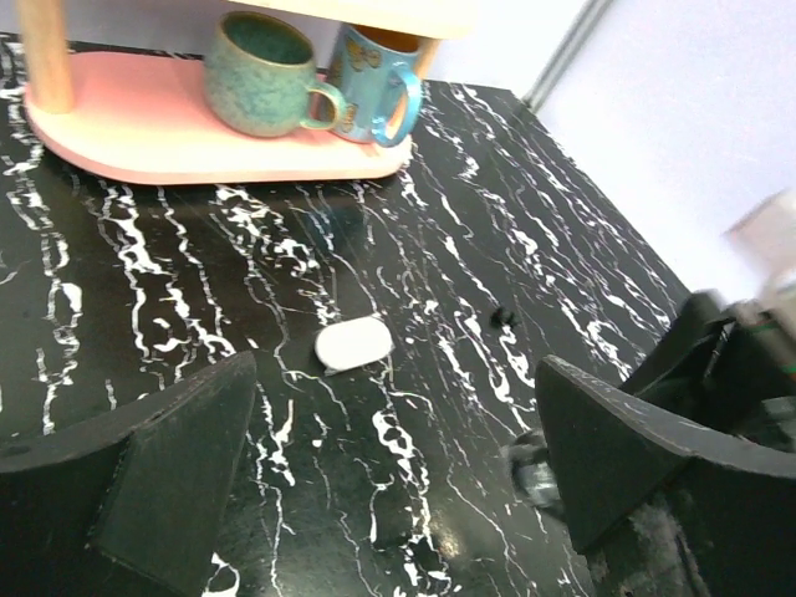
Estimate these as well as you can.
how wide the green mug located at (261, 80) is (cm)? Reply in plain English.
Answer:
Just about 13.4 centimeters.
how far between the light blue mug located at (374, 59) and the green mug located at (261, 80)
In cm, please. Reply in plain English.
Answer:
Roughly 11.5 centimeters.
Checking: how far is the light blue mug located at (374, 59) from my camera right now (cm)? Reply in plain English.
Answer:
Around 47.7 centimeters.
